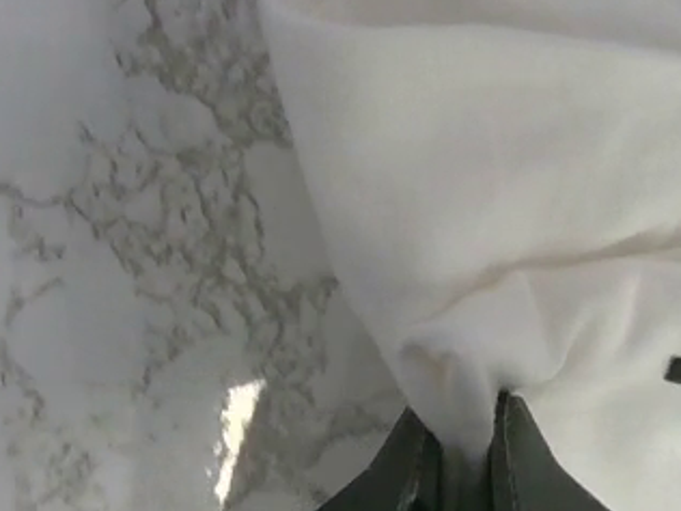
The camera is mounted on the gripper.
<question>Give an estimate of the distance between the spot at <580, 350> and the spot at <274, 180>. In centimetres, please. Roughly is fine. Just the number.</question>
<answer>6</answer>
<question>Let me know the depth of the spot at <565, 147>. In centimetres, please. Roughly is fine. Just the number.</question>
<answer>13</answer>
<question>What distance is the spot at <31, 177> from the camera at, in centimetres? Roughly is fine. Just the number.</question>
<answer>14</answer>
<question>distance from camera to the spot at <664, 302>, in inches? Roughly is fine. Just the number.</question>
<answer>5</answer>
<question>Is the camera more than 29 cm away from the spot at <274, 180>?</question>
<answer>No.</answer>
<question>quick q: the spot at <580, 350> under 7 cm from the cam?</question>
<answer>No.</answer>
